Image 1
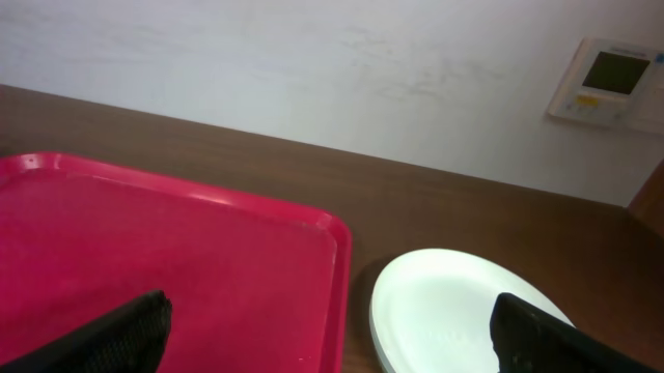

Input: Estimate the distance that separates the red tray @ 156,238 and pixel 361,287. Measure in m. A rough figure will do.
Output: 0.21 m.
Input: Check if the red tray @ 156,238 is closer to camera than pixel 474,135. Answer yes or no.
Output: Yes.
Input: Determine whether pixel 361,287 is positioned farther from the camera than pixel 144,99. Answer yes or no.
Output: No.
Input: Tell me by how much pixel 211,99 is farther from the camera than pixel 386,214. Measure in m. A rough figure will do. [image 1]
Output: 0.14 m.
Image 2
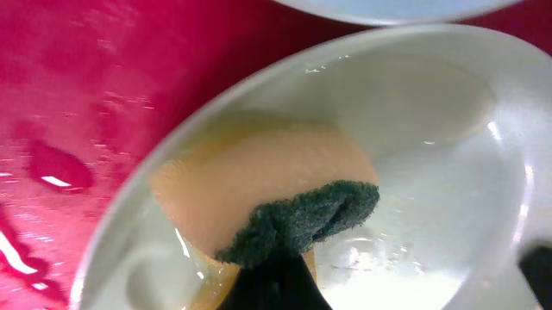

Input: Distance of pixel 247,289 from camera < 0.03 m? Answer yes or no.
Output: No.
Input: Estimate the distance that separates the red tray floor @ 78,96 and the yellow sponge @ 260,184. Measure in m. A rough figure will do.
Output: 0.05 m.
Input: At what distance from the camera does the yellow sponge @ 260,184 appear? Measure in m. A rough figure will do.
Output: 0.07 m.
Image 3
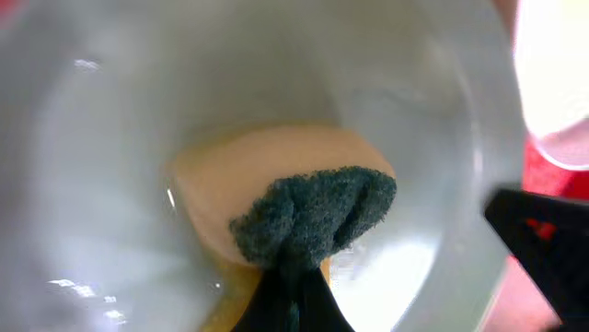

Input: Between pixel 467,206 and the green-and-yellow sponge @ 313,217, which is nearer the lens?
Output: The green-and-yellow sponge @ 313,217.
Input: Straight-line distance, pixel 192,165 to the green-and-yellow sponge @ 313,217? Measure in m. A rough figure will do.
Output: 0.04 m.
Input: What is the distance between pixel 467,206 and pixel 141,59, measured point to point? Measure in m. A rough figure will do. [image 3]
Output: 0.14 m.
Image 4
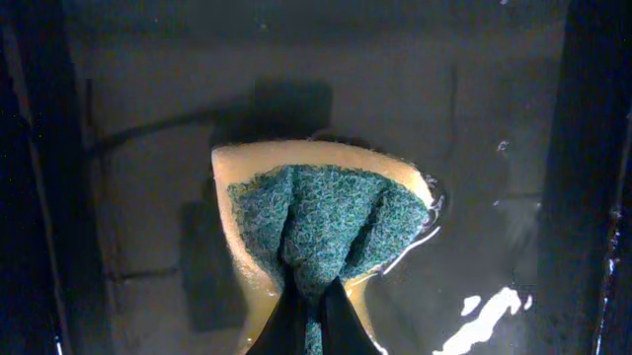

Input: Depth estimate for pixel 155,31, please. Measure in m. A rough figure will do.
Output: 0.09 m.
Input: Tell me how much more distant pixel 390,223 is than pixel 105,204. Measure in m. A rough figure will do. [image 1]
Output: 0.08 m.
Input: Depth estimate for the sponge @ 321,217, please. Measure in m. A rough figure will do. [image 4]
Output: 0.09 m.
